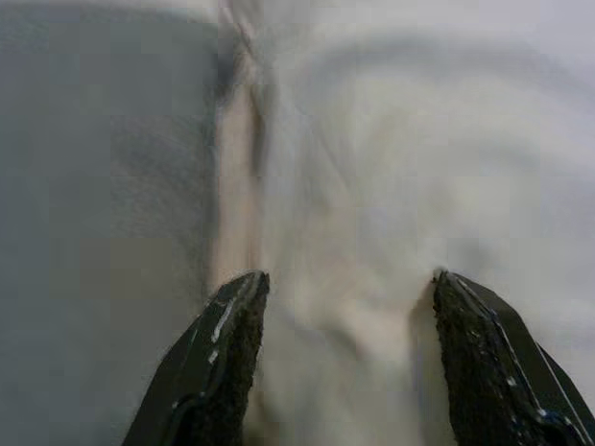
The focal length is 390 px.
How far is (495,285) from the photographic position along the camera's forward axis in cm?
10.6

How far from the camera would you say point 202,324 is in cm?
8.9

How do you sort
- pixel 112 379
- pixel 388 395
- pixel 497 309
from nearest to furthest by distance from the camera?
pixel 497 309 → pixel 388 395 → pixel 112 379

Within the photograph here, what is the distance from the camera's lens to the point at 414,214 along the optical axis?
0.118 meters

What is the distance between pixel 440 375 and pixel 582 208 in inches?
2.22

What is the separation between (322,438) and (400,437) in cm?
2.4

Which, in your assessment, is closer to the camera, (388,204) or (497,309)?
(497,309)

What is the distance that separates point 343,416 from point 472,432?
0.129ft

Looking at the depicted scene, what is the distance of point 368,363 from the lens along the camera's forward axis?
0.371ft

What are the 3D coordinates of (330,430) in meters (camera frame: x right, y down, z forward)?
(0.010, 0.061, 0.115)

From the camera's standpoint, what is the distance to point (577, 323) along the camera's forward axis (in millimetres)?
97

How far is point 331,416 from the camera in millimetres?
117

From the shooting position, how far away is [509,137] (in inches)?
4.37

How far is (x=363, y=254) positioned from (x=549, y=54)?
8.0 cm

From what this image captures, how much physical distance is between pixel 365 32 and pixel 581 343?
124mm

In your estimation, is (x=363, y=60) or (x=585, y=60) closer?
(x=585, y=60)

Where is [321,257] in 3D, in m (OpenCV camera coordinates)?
(0.009, 0.012, 0.137)

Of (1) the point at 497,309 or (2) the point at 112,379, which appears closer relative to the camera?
(1) the point at 497,309

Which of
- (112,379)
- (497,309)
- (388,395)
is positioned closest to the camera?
(497,309)

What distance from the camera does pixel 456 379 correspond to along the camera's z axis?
9.4 cm

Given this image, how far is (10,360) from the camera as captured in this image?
0.436 feet

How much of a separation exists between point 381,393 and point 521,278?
0.049 meters

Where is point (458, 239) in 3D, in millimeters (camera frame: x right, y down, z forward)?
(45, 5, 110)
